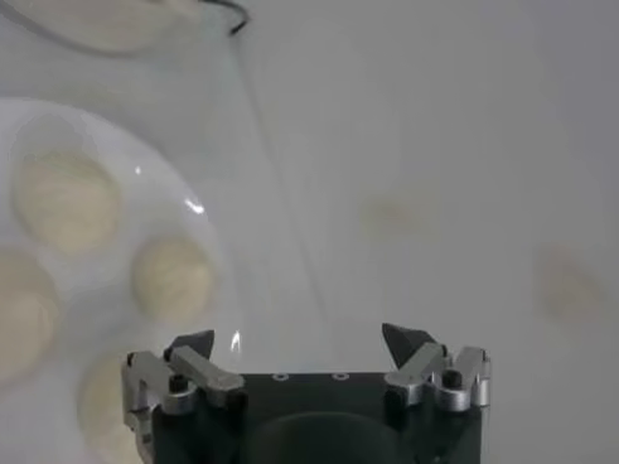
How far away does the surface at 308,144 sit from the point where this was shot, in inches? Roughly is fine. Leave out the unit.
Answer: 25
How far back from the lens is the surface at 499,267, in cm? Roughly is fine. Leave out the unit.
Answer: 54
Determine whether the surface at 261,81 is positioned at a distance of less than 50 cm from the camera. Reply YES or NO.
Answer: NO.
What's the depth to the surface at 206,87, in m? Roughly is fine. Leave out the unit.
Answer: 0.62
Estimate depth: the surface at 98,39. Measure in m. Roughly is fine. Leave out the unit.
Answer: 0.37
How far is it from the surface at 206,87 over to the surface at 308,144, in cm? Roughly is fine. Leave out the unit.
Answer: 18
